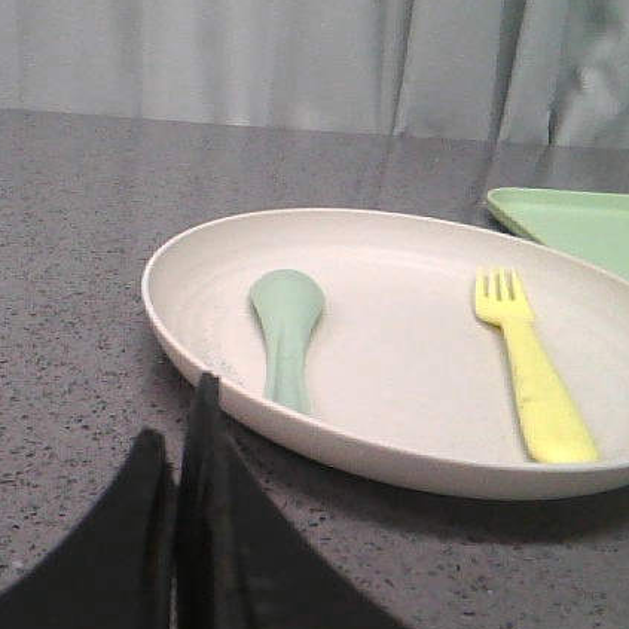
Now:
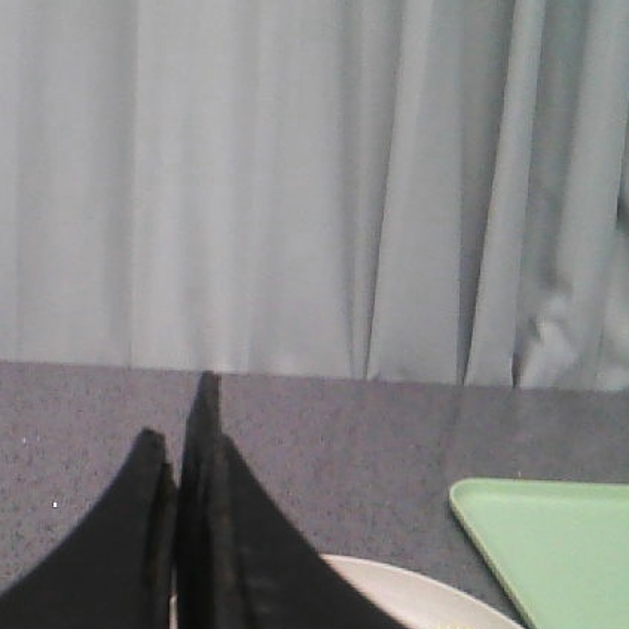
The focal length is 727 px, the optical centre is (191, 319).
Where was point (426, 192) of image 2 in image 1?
out of view
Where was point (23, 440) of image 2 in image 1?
[30, 161]
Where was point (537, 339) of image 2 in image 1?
[579, 91]
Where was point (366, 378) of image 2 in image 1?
[393, 133]
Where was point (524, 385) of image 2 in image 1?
[560, 142]
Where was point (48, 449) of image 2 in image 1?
[57, 167]
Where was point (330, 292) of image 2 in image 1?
[360, 31]
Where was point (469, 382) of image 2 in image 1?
[502, 137]
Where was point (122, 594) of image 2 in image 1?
on the gripper
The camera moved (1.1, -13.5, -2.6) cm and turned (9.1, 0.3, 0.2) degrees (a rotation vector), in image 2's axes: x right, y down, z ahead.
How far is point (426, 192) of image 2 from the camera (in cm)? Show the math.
Same point in image 1: out of view, so can't triangulate
Estimated depth ≈ 73.6 cm
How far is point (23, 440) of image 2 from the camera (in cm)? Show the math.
Same point in image 1: (30, 161)
Lens distortion: small
Without the rotation = (30, 161) rotated by (-9.1, -0.3, -0.2) degrees = (29, 279)
Shift in y = 279 - 440 = -161 px
Pixels from centre = 279 - 319 = -40 px
Depth = (focal length · move down - pixels from centre · move ahead) / shift = (727 · (-13.5) - (-40) · (-2.6)) / (-161) = (-9814.5 - 104) / (-161) = -9918.5 / (-161) = 61.6 cm
